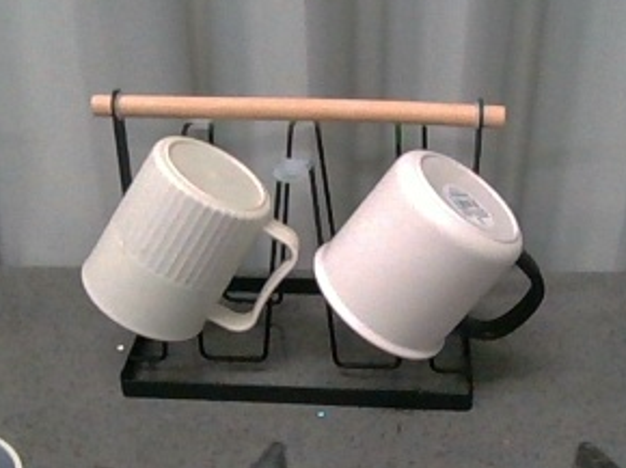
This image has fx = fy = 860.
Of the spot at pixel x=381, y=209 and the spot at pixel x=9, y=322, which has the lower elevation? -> the spot at pixel x=9, y=322
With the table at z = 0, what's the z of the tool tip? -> about 27.9 centimeters
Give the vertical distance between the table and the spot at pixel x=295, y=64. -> about 17.0 centimeters
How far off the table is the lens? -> about 34.9 centimeters
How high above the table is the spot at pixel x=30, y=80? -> about 15.5 centimeters
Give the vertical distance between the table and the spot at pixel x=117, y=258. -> about 11.1 centimeters
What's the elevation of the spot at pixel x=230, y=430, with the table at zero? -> about 0.0 centimeters
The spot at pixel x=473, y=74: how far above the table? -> about 16.1 centimeters
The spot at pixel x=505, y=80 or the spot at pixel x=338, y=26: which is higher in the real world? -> the spot at pixel x=338, y=26
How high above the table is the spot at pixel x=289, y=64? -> about 17.0 centimeters
